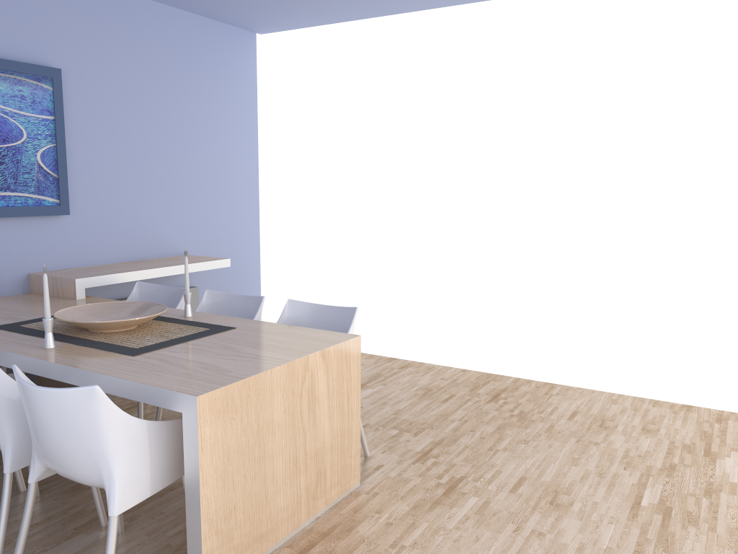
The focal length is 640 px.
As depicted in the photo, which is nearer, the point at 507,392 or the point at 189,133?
the point at 507,392

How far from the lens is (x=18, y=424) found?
2300mm

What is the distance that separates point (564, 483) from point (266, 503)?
146cm

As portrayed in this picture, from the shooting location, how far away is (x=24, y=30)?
12.5 ft

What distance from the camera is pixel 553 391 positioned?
439 cm

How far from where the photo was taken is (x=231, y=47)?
531 cm

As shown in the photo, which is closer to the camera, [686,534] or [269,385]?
[269,385]

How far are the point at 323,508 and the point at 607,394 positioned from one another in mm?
2428

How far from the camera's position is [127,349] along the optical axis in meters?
2.61

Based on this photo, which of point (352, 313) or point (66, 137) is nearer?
point (352, 313)

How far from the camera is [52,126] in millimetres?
3942

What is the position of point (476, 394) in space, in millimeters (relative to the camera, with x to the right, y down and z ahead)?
(723, 791, 4318)

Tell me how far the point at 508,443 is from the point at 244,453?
1739 millimetres

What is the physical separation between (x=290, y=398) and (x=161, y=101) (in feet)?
10.3

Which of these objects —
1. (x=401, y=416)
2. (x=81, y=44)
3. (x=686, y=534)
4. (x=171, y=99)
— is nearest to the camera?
(x=686, y=534)

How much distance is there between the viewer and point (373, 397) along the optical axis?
425 centimetres

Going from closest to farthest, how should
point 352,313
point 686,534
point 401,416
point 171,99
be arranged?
1. point 686,534
2. point 352,313
3. point 401,416
4. point 171,99

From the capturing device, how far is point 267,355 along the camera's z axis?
2531mm

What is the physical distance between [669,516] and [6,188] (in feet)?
12.7

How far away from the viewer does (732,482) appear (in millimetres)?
3048

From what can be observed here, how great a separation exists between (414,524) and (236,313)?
5.22 ft

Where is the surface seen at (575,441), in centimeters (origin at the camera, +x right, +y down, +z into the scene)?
(114, 91, 353)

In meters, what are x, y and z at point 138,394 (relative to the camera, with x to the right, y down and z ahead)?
(-0.79, 0.40, 2.18)
